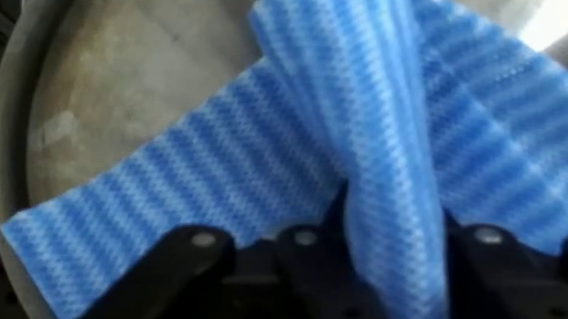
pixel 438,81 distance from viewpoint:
16.0 cm
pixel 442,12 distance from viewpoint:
15.9 cm
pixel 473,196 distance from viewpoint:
16.0 cm
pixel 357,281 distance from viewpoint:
10.7 cm
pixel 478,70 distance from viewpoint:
16.2 cm
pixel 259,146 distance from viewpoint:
15.8 cm
